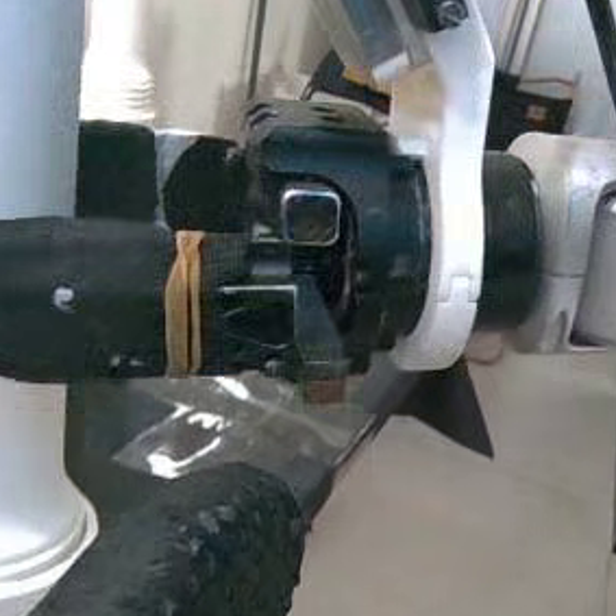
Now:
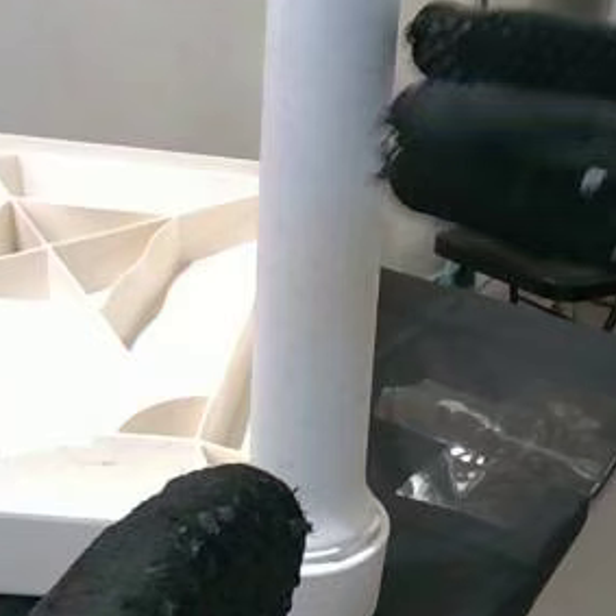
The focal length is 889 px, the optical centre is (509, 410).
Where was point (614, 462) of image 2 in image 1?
[367, 429]
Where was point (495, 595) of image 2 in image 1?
hidden
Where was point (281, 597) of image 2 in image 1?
on the gripper
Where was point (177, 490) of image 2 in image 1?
on the gripper
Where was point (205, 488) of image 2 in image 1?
on the gripper
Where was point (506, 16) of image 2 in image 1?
moved
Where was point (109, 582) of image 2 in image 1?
on the gripper
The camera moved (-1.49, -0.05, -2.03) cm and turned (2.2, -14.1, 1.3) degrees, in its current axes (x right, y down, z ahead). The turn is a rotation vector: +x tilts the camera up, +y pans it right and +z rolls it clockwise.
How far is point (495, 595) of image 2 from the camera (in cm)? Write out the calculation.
Match in image 1: hidden, so can't triangulate
Estimated depth ≈ 37.3 cm
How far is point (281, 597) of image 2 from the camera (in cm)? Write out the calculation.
Match in image 1: it moves with the camera, so can't triangulate
Estimated depth ≈ 9.2 cm
